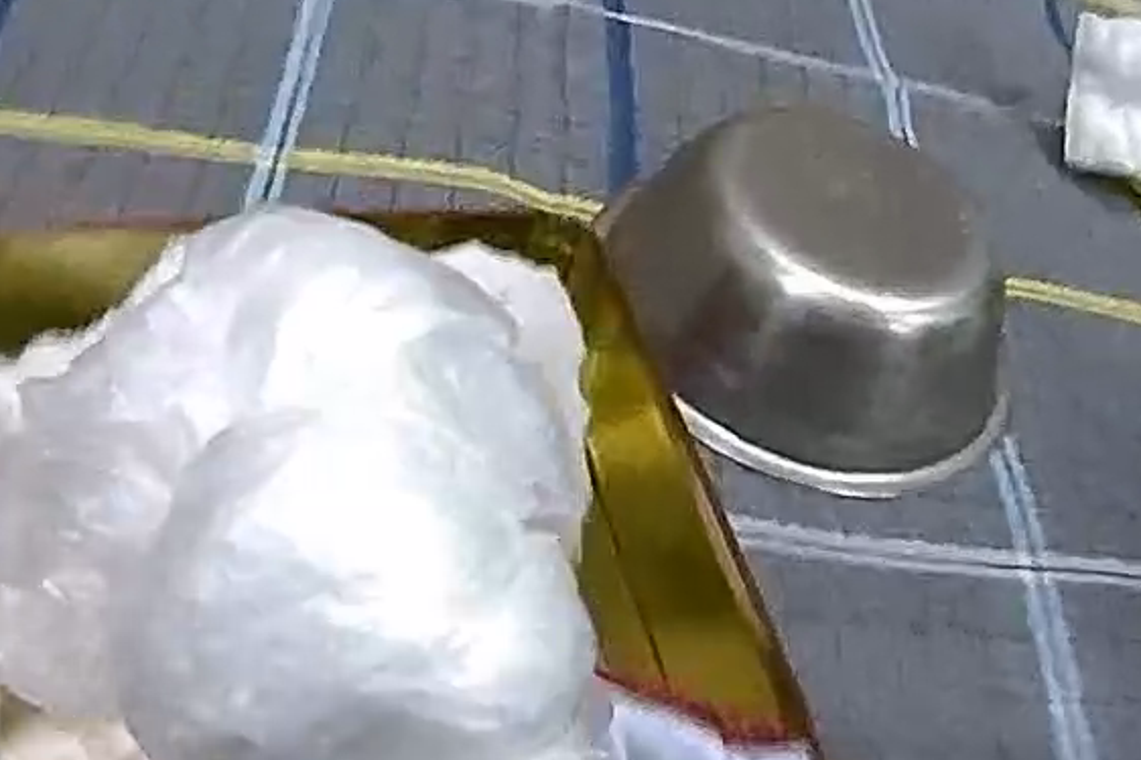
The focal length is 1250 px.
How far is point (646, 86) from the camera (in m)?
0.396
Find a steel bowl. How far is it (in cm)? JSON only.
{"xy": [809, 279], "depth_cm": 28.9}
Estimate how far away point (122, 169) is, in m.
0.338
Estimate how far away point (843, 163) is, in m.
0.316
